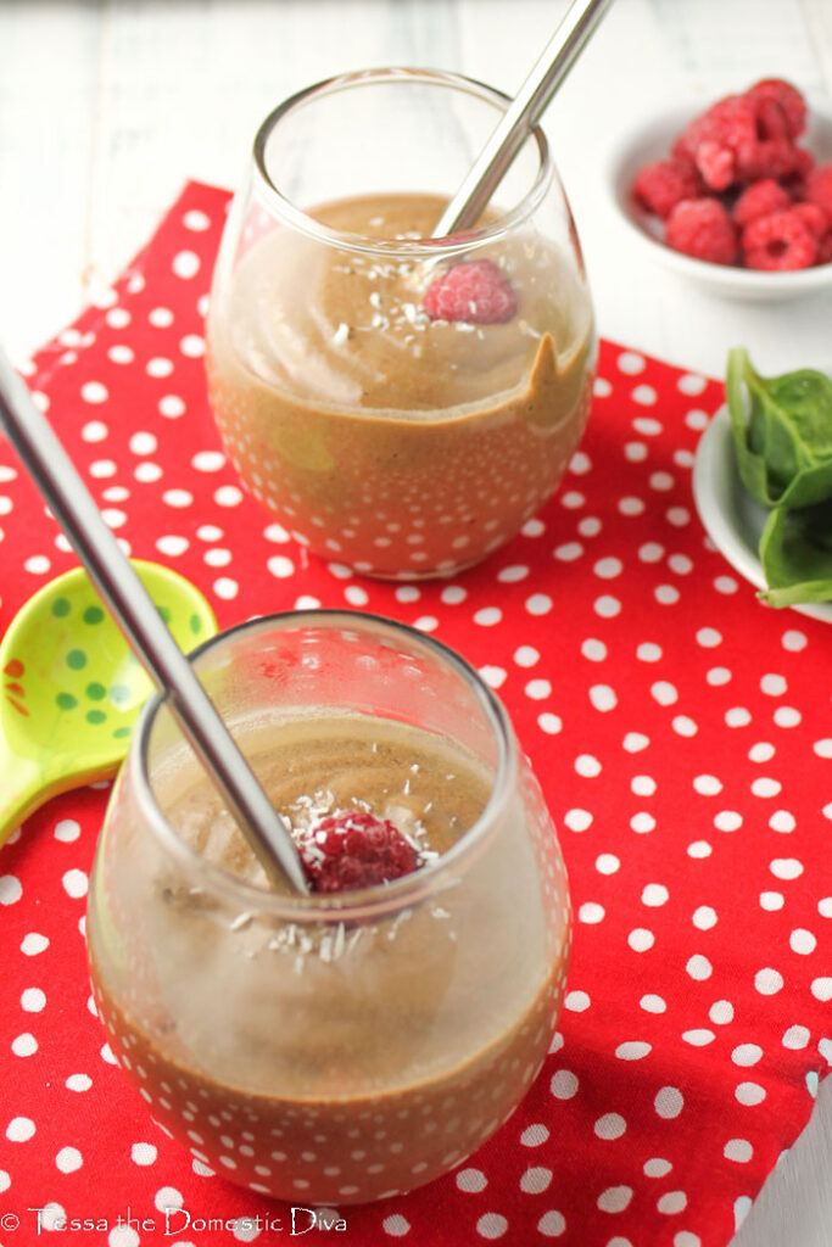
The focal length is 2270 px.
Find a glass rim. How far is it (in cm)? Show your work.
Pixel: (359, 896)
Edges: (143, 815), (517, 762)
Apparent size = √((517 − 143)² + (815 − 762)²) = 378 px
Actual size ≈ 7.0 cm
Depth = focal length × actual size / apparent size = 2270 × 7.0 / 378 = 42.0 cm
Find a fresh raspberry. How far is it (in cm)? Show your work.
Pixel: (356, 851)
Edges: (301, 855), (414, 849)
Apparent size = √((414 − 301)² + (855 − 849)²) = 113 px
Actual size ≈ 2.2 cm
Depth = focal length × actual size / apparent size = 2270 × 2.2 / 113 = 44.2 cm
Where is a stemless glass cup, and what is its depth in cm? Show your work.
Pixel: (342, 971)
Edges: (317, 1200), (347, 616)
Apparent size = √((347 − 317)² + (1200 − 616)²) = 585 px
Actual size ≈ 11.2 cm
Depth = focal length × actual size / apparent size = 2270 × 11.2 / 585 = 43.5 cm
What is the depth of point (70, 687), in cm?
57.8
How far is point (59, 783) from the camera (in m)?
0.56
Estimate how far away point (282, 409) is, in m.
0.58
